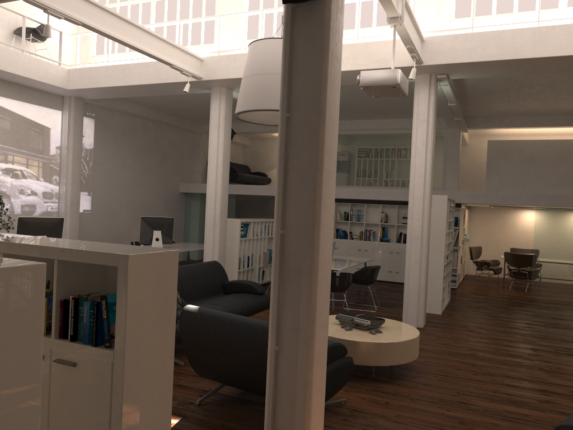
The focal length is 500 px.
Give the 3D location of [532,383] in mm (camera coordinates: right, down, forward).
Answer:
(3406, 2323, 6856)

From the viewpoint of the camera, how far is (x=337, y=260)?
1297 centimetres

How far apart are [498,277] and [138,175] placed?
1297 cm

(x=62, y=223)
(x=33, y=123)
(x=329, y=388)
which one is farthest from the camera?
(x=33, y=123)

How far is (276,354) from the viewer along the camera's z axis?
13.3 feet

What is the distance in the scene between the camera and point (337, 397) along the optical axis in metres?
6.00

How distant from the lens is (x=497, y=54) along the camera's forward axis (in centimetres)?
859

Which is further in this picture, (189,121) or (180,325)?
(189,121)

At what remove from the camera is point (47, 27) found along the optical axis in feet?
24.0

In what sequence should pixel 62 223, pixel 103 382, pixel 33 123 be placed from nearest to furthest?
pixel 103 382
pixel 62 223
pixel 33 123

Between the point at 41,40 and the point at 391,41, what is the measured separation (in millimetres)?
8536

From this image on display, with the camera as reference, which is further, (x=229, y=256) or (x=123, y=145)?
(x=123, y=145)

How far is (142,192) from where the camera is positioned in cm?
1684

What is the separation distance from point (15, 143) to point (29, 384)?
1154 cm

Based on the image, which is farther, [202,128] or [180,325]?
[202,128]

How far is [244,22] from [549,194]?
9.42m

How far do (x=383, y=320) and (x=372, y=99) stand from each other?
26.3ft

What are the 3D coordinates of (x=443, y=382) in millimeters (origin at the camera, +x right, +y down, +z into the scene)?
(2128, 2264, 6727)

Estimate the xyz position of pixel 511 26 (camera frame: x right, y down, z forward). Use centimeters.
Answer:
(392, -329, 865)

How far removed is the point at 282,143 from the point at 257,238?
956 cm

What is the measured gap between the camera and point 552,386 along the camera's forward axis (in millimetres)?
6775

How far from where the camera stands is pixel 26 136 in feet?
41.5

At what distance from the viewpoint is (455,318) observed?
35.6 ft
